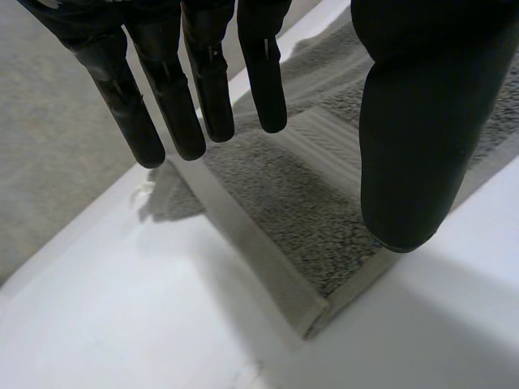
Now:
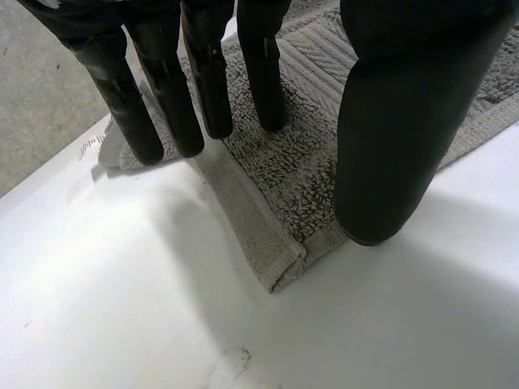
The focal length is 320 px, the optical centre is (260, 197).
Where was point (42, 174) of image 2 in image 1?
[94, 210]
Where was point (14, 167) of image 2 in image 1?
[70, 204]
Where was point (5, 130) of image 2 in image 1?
[64, 174]
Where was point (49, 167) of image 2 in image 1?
[99, 203]
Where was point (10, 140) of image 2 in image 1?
[67, 182]
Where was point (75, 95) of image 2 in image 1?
[119, 139]
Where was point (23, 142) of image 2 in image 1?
[78, 182]
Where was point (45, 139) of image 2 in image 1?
[95, 179]
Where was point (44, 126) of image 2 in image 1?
[94, 168]
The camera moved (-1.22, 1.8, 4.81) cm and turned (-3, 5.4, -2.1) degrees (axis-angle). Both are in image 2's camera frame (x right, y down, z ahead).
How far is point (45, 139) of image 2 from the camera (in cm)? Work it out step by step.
In image 1: (95, 179)
Lens distortion: small
Corrected for the turn = (95, 179) rotated by (3, -5.4, 2.1) degrees = (55, 154)
Disparity in y = 154 - 139 = 15 px
Pixels from centre = 154 - 197 = -43 px
Depth = (focal length · move down - pixels from centre · move ahead) / disparity = (320 · 1.8 - (-43) · 4.81) / 15 = (576 - (-206.83)) / 15 = 782.83 / 15 = 52.2 cm
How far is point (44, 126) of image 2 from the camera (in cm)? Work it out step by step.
In image 1: (94, 168)
Lens distortion: small
Corrected for the turn = (94, 168) rotated by (3, -5.4, 2.1) degrees = (54, 142)
Disparity in y = 142 - 126 = 16 px
Pixels from centre = 142 - 197 = -55 px
Depth = (focal length · move down - pixels from centre · move ahead) / disparity = (320 · 1.8 - (-55) · 4.81) / 16 = (576 - (-264.55)) / 16 = 840.55 / 16 = 52.5 cm
